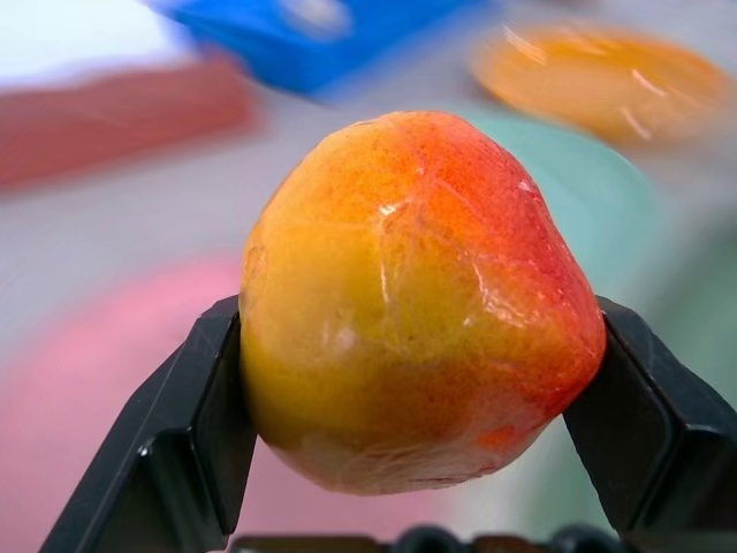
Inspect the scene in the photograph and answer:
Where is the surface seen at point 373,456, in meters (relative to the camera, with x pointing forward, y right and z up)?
(0.068, 0.001, -0.027)

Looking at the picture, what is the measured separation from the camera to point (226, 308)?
0.269 feet

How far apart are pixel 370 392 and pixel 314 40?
1.257 ft

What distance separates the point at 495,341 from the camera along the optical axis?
61 mm

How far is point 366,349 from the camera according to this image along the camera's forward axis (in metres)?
0.060

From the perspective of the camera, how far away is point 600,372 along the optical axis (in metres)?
0.076

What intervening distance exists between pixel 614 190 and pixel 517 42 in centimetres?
23.2

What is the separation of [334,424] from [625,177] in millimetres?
288

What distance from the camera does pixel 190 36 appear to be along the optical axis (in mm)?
476

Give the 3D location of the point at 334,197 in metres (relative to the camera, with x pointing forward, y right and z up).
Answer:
(0.067, -0.005, 0.012)

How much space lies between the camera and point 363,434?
0.064 m

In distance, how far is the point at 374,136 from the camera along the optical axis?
7.4cm

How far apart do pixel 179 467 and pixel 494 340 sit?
46 mm

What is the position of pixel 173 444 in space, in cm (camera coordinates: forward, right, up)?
(6.0, -2.6, -2.2)

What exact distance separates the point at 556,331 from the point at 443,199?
0.97 inches

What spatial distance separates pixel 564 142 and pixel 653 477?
292mm

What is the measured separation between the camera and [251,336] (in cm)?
7.0

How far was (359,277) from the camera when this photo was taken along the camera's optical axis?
6.1cm
